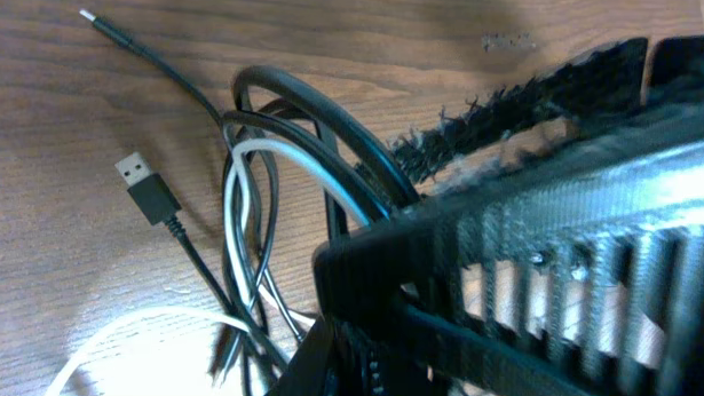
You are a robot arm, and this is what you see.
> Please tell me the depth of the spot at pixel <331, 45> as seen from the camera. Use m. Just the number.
0.274
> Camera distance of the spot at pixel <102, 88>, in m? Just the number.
0.204
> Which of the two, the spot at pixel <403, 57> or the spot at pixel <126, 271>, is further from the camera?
spot at pixel <403, 57>
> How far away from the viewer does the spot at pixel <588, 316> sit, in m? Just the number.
0.061
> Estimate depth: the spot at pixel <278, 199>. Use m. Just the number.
0.248
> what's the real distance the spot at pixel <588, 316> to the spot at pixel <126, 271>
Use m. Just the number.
0.218
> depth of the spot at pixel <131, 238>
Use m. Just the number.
0.206
